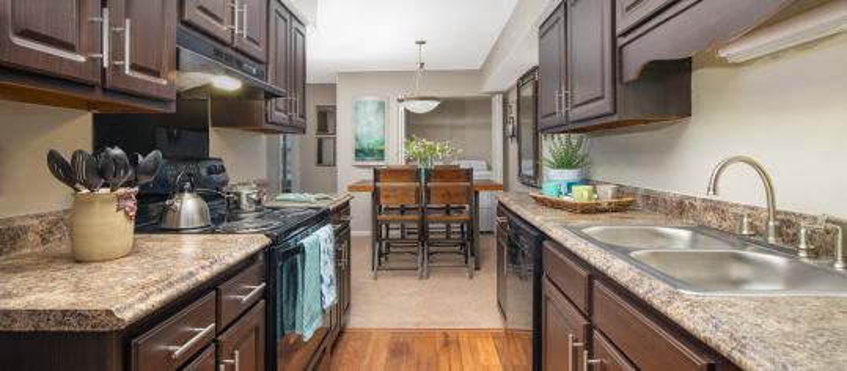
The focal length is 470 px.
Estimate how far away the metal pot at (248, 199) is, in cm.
226.4
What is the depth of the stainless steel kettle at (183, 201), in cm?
166.7
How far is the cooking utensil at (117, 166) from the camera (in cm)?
116.9
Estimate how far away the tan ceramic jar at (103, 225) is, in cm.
113.7
